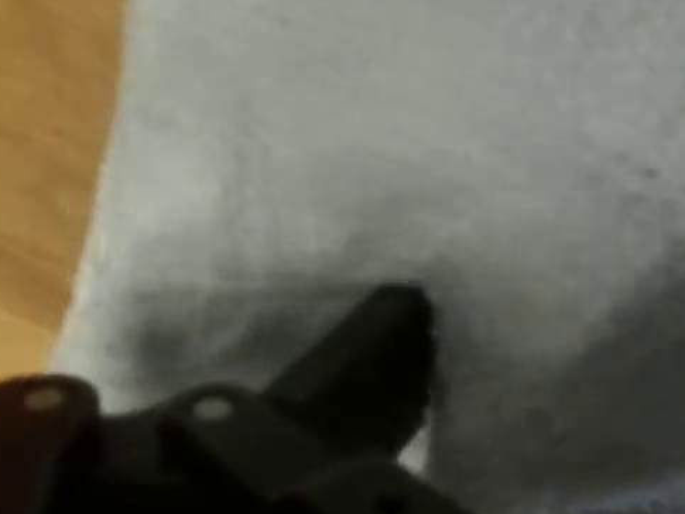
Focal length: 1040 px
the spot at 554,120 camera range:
133 mm.
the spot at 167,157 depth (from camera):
148 mm.
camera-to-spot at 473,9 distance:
131 mm.
